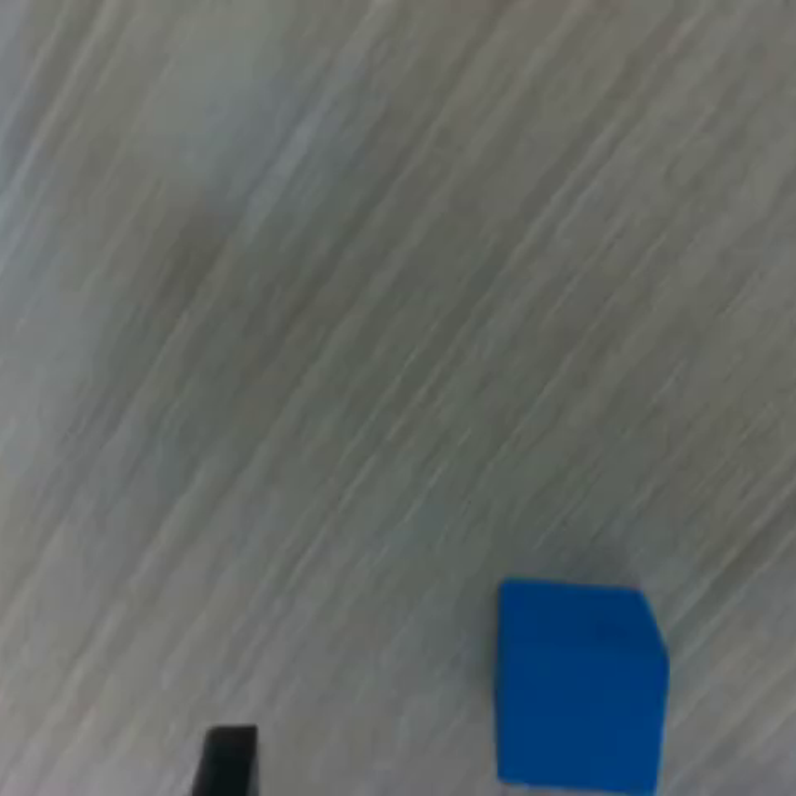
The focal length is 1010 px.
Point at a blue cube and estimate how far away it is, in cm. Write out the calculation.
Position in the image: (582, 664)
Edge pixels: (496, 680), (666, 694)
Size in pixels = √((666 - 496)² + (694 - 680)²) = 171 px
Actual size ≈ 2.6 cm
Depth = focal length · actual size / size in pixels = 1010 · 2.6 / 171 = 15.4 cm
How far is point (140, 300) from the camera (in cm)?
18.0
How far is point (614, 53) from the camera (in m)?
0.16
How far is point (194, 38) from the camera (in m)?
0.17
